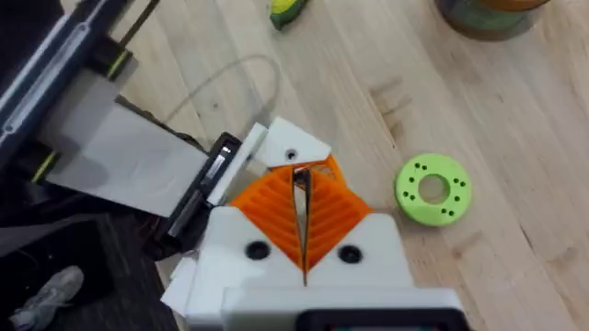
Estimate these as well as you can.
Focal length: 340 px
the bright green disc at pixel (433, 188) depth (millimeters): 426
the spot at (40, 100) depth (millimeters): 157
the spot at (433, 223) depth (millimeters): 406
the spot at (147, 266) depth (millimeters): 1272
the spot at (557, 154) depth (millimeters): 421
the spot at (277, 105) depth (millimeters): 461
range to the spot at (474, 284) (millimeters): 411
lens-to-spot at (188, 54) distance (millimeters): 484
